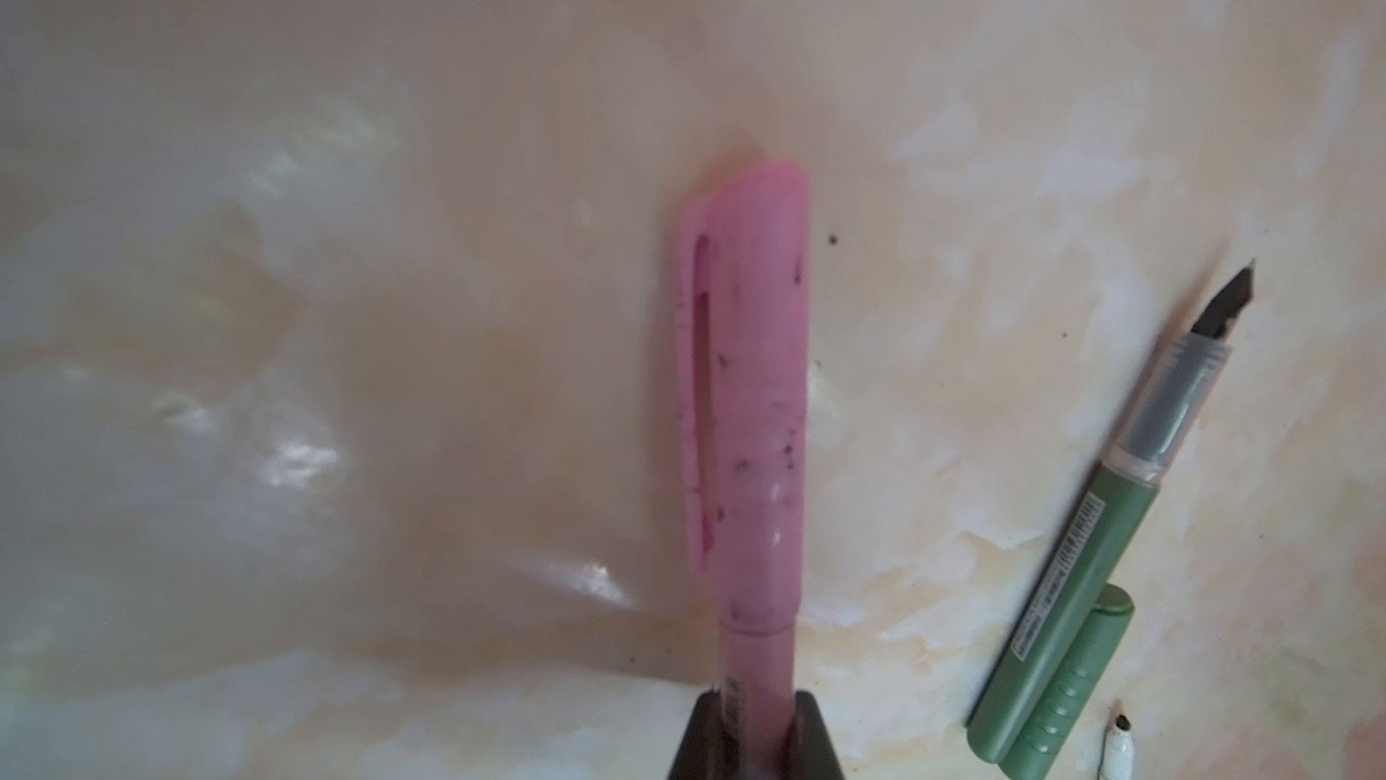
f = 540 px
How distant is the dark green pen at (1128, 474) from the lilac pen at (728, 388)? -> About 3.9 in.
Guess the length of the dark green pen at (1128, 474). -> About 4.7 in.
What's the depth to the dark green pen at (1128, 474)? -> About 4.6 in.
